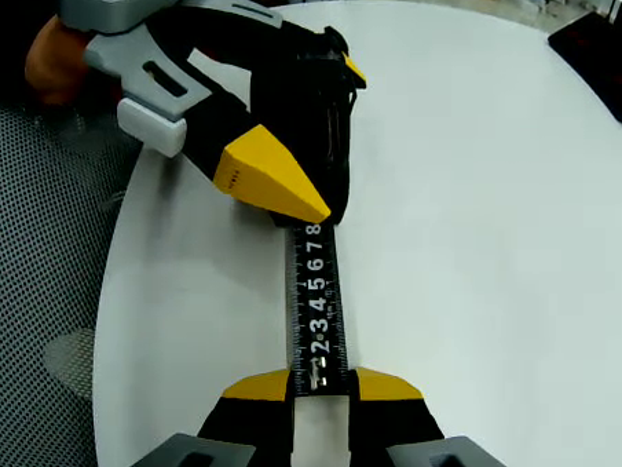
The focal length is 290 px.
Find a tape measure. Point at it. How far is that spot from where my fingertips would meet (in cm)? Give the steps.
Where the fingertips would meet: at (331, 358), depth ≈ 12.5 cm
Tape measure: at (314, 287), depth ≈ 12.4 cm
Ahead = object depth - fingertip depth = 12.4 - 12.5 = -0.1 cm
Right of the fingertips ≈ -0.8 cm
Down from the fingertips ≈ -3.5 cm
Distance = √(ahead² + right² + down²) = √((-0.1)² + (-0.8)² + (-3.5)²) = 3.6 cm
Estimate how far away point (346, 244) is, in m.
0.16
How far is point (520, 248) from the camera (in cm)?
15.0
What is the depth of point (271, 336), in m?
0.14
